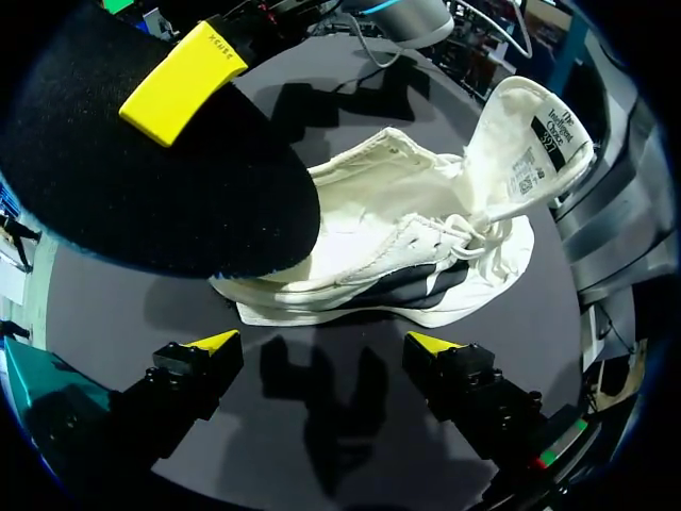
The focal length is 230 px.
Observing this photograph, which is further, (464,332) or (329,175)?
(464,332)

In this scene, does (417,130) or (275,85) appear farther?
(275,85)

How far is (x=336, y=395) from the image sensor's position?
0.507 ft

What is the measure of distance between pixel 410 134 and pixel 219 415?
1.301ft

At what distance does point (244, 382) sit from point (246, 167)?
167 mm

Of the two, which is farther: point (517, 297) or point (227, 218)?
point (517, 297)

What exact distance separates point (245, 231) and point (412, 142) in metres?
0.091

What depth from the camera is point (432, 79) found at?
0.380m

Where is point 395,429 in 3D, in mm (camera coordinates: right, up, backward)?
(52, -146, -141)

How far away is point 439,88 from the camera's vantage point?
0.357 meters

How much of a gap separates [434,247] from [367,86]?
0.391 m

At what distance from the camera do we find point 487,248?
0.111m

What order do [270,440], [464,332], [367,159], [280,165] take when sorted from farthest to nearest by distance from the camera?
[464,332], [270,440], [367,159], [280,165]

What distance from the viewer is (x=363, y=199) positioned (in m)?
0.153

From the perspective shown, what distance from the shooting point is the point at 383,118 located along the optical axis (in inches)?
11.31

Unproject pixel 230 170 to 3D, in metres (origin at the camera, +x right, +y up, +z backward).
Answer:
(-0.034, 0.028, -0.066)

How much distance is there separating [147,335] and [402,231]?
9.91 inches

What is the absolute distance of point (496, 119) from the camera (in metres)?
0.082

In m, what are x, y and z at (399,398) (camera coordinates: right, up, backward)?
(0.055, -0.119, -0.153)

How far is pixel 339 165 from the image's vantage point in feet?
0.397

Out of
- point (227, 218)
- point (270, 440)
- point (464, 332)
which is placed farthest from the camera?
point (464, 332)

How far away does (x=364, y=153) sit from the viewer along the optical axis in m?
0.111

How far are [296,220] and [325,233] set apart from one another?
0.262ft
